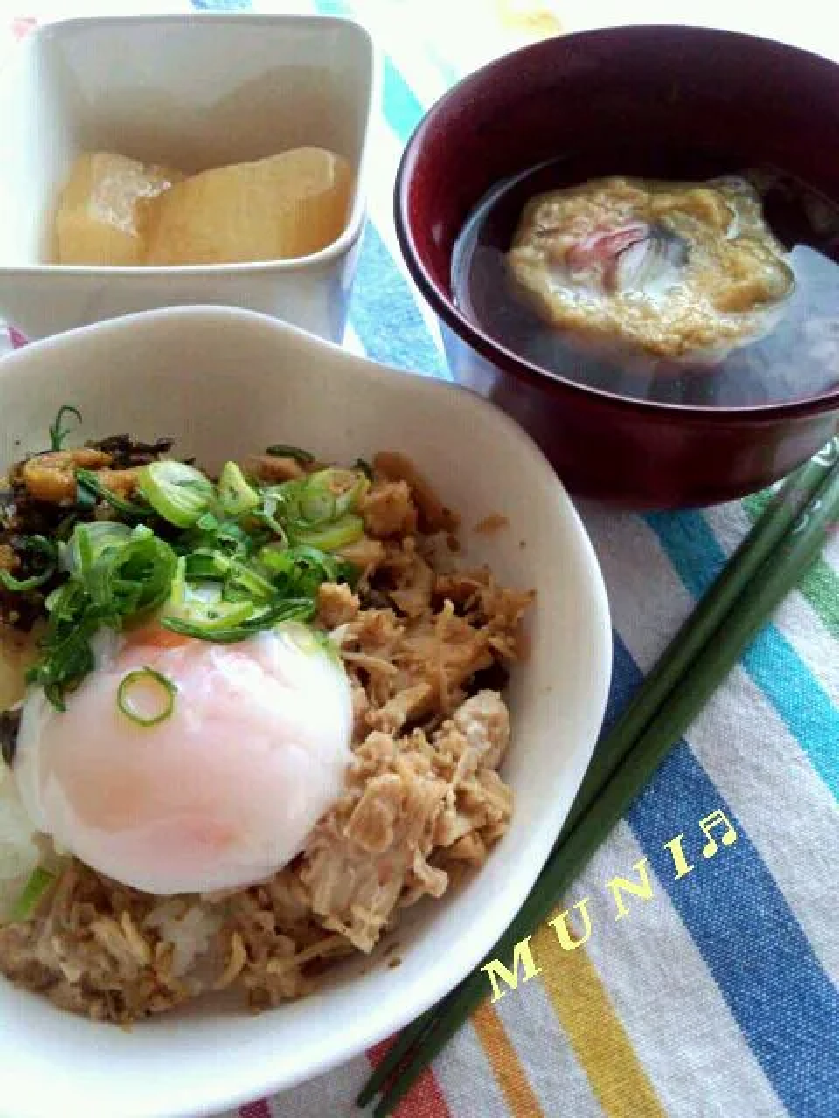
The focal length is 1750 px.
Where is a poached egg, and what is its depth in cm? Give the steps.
Pixel: (189, 760)
Edge pixels: (25, 802), (350, 715)
Apparent size = √((350 − 25)² + (802 − 715)²) = 336 px
Real size ≈ 5.5 cm
Distance from the camera = focal length × real size ÷ apparent size = 1750 × 5.5 ÷ 336 = 28.6 cm
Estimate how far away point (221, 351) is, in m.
0.337
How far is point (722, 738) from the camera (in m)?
0.334
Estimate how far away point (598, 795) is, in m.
0.323
